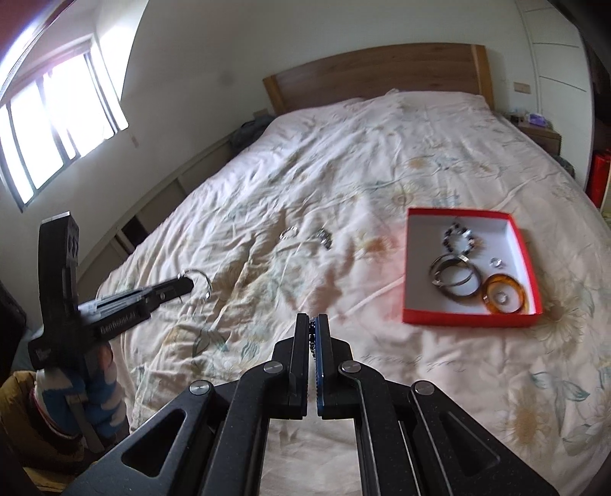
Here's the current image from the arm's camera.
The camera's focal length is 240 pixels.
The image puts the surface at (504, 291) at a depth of 26.0 centimetres.
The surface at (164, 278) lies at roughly 53.3 centimetres from the camera.
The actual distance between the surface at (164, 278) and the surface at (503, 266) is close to 73.9 centimetres.
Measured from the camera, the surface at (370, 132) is 89.4 centimetres away.
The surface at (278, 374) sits 7.3 centimetres from the camera.
